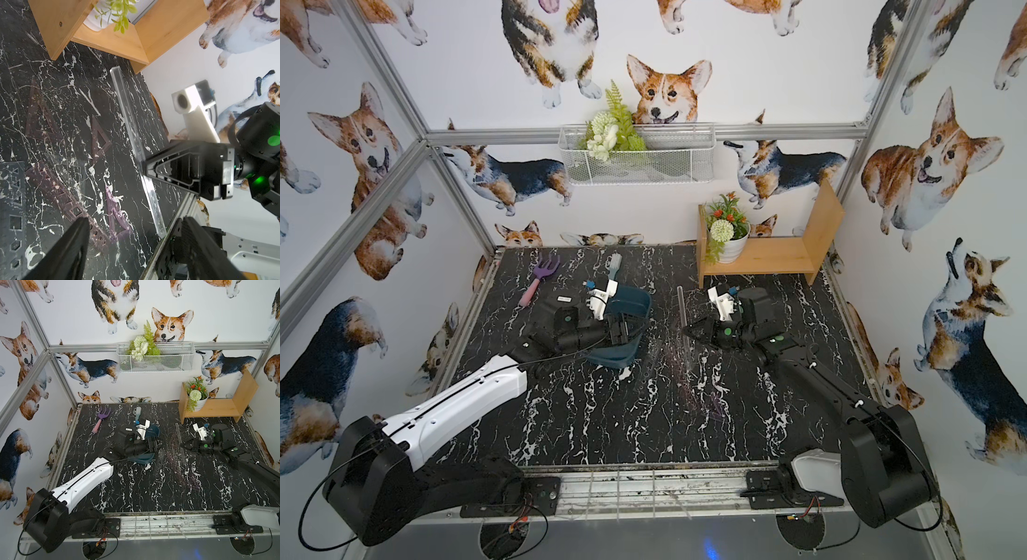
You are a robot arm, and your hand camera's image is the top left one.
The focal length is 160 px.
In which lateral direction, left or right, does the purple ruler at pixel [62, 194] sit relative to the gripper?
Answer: Left
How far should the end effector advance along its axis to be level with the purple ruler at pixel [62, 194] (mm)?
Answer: Around 145 mm
